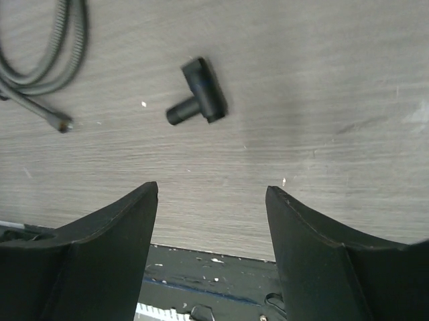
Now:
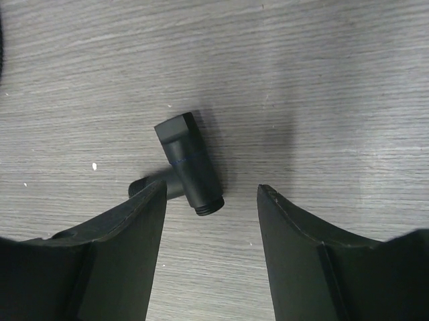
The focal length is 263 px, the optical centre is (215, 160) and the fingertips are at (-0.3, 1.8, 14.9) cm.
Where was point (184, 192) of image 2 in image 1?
[199, 108]
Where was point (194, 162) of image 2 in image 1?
[205, 86]
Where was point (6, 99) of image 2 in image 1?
[88, 64]
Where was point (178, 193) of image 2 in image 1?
[196, 110]
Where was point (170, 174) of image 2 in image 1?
[190, 100]
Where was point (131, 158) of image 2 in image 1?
[167, 95]
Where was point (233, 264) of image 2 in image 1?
[234, 163]
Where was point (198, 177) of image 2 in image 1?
[208, 96]
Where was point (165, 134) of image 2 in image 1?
[188, 71]
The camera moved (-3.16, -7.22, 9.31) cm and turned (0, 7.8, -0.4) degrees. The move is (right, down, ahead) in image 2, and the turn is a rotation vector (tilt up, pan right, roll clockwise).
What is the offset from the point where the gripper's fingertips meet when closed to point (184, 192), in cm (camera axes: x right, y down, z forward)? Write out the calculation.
In image 1: (199, 108)
Lens distortion: small
Corrected for the turn = (199, 108) rotated by (0, -7.8, 0.4) degrees = (163, 107)
Shift in y = 107 - 192 = -85 px
Pixels from centre = 107 - 160 = -53 px
Depth = (focal length * move down - pixels from centre * move ahead) / shift = (263 * (-7.22) - (-53) * 9.31) / (-85) = (-1898.86 - (-493.43)) / (-85) = -1405.43 / (-85) = 16.5 cm
Right of the camera = (x - centre x) * depth / focal length = (184 - 215) * 16.5 / 263 = -1.9 cm
Down from the camera = (y - centre y) * depth / focal length = (192 - 160) * 16.5 / 263 = 2.0 cm
From the fingertips = (right, down, depth) - fingertips = (-1.9, 2.0, 16.5) - (-0.3, 1.8, 14.9) = (-1.6, 0.2, 1.6) cm
Between the fingers? maybe
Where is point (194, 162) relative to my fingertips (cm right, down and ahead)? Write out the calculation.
In image 1: (205, 86)
Lens distortion: small
Corrected for the turn = (205, 86) rotated by (0, -7.8, 0.4) degrees = (169, 85)
Shift in y = 85 - 162 = -77 px
Pixels from centre = 85 - 160 = -75 px
Depth = (focal length * move down - pixels from centre * move ahead) / shift = (263 * (-7.22) - (-75) * 9.31) / (-77) = (-1898.86 - (-698.25)) / (-77) = -1200.61 / (-77) = 15.6 cm
Right of the camera = (x - centre x) * depth / focal length = (194 - 215) * 15.6 / 263 = -1.2 cm
Down from the camera = (y - centre y) * depth / focal length = (162 - 160) * 15.6 / 263 = 0.1 cm
From the fingertips = (right, down, depth) - fingertips = (-1.2, 0.1, 15.6) - (-0.3, 1.8, 14.9) = (-0.9, -1.7, 0.7) cm
Between the fingers? no
